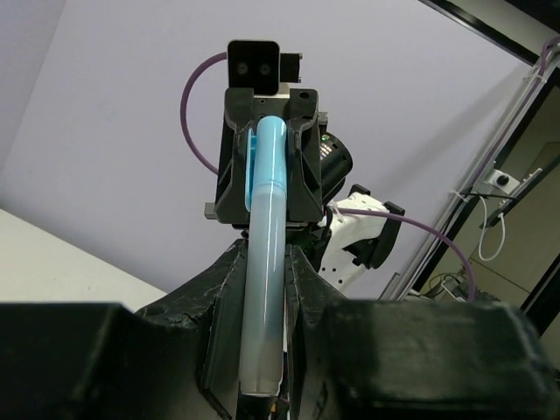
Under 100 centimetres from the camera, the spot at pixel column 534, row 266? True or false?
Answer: false
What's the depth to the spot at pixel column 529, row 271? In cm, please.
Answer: 219.9 centimetres
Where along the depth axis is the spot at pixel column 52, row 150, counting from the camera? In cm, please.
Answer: 82.0 centimetres
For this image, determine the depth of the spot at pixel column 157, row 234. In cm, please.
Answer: 85.4 centimetres
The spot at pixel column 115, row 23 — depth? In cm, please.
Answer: 76.4 centimetres
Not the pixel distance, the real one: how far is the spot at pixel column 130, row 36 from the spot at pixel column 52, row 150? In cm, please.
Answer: 33.2 centimetres
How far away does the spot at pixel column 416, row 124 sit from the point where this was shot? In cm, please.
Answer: 78.8 centimetres
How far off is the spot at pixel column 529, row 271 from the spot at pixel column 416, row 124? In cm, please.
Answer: 200.7 centimetres
